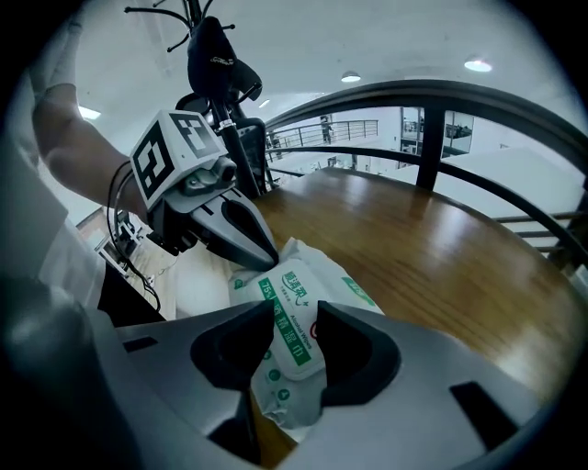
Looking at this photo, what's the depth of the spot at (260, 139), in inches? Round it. 25 inches.
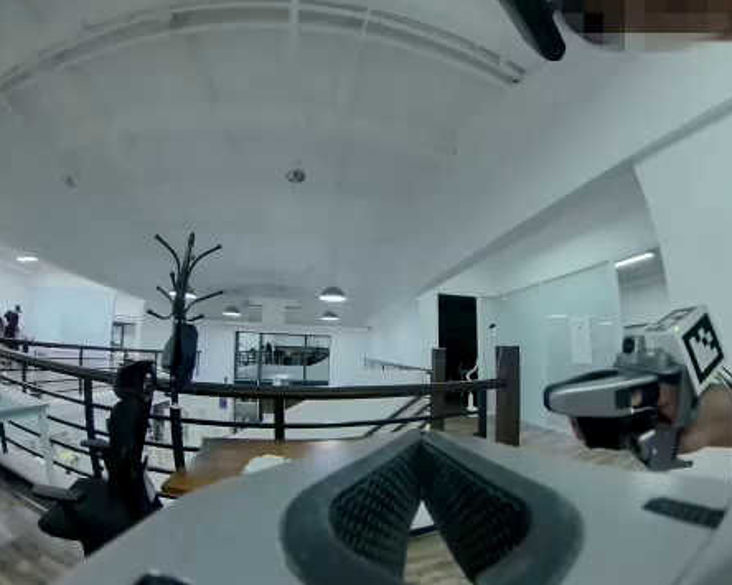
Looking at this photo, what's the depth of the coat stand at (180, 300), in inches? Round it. 41 inches.
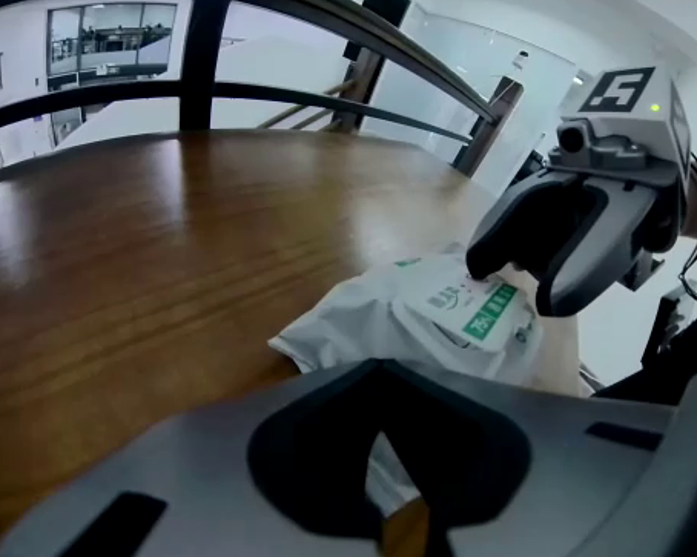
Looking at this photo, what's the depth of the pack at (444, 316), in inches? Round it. 5 inches.
